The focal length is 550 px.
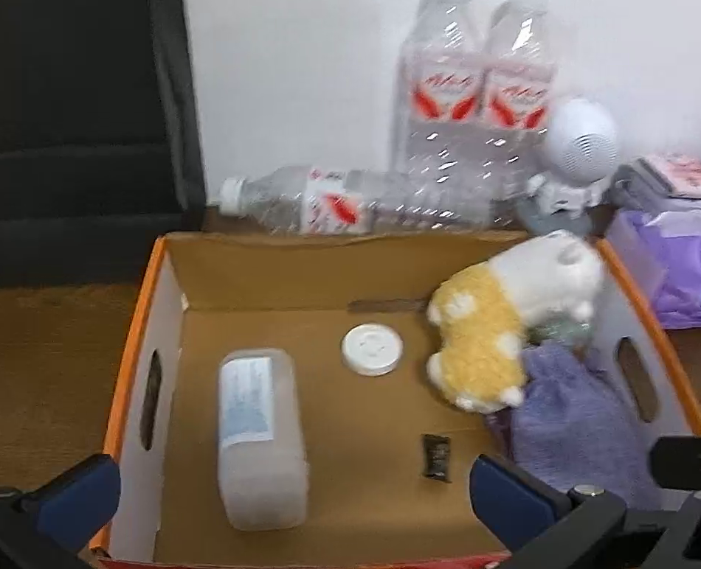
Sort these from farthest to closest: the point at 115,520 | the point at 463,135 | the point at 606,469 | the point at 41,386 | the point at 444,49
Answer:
the point at 463,135, the point at 444,49, the point at 41,386, the point at 606,469, the point at 115,520

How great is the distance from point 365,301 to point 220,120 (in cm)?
21.9

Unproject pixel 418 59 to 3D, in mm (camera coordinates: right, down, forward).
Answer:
(58, -182, 417)

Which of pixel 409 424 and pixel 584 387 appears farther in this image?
pixel 409 424

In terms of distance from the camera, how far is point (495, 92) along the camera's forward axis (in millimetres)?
433

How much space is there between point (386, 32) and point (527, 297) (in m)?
0.260

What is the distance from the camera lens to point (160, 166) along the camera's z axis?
0.370 m

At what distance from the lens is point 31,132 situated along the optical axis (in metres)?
0.339

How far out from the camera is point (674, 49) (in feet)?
1.514

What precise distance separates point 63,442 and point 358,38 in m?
0.395

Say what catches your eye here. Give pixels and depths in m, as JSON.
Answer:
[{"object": "small black sachet", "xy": [436, 456], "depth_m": 0.325}, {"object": "white round lid", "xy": [370, 348], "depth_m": 0.382}, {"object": "black paper bag", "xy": [26, 87], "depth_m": 0.318}, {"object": "yellow-and-white plush toy", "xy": [506, 309], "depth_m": 0.344}, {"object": "translucent plastic container", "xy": [260, 436], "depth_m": 0.259}, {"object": "orange-rimmed cardboard box", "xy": [133, 360], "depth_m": 0.283}]

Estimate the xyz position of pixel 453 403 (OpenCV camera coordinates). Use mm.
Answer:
(70, 79, 360)

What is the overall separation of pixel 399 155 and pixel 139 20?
10.47 inches

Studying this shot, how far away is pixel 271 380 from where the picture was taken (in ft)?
0.942

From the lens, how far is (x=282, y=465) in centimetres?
25.4

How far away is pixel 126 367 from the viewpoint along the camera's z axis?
277 mm

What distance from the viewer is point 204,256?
377 mm

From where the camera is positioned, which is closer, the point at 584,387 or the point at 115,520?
the point at 115,520
